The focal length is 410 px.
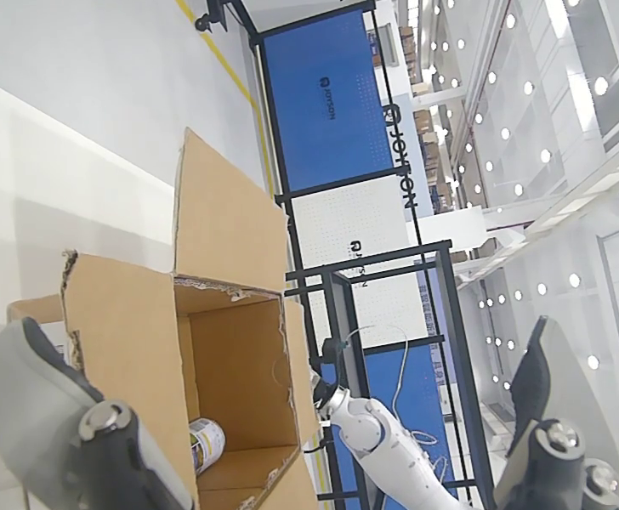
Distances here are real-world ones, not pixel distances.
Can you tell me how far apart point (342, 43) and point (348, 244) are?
1.769 m

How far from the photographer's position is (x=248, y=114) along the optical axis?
11.172 feet

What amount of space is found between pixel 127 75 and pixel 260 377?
1.717 meters

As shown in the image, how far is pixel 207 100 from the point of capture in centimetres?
264.5

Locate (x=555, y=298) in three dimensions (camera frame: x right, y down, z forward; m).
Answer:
(3.454, 0.594, 5.409)

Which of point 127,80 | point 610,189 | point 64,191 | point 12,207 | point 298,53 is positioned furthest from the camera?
point 610,189

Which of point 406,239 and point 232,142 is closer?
point 232,142

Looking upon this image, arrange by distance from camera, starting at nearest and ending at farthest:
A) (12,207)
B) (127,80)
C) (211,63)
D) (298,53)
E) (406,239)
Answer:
(12,207)
(127,80)
(211,63)
(406,239)
(298,53)

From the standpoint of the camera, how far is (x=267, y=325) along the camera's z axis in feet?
2.013

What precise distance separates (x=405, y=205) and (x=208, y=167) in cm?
315.1

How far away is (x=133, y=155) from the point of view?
69.70 inches

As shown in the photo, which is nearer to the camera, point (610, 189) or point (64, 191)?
point (64, 191)

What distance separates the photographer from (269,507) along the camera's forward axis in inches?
16.04

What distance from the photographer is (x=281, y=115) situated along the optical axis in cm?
374.4

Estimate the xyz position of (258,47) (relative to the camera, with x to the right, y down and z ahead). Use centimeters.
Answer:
(-45.0, -186.2, 390.0)

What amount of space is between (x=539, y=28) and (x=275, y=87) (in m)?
3.234

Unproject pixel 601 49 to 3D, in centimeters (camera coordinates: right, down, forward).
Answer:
(306.1, -217.5, 418.7)

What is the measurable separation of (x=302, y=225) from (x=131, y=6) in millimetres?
1931

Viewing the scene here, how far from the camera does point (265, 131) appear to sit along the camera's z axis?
372.2 cm

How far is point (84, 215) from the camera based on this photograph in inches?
18.94

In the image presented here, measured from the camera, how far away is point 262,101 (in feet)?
12.498

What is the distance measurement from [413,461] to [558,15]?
17.706 feet

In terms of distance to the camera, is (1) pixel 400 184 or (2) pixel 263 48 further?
(2) pixel 263 48
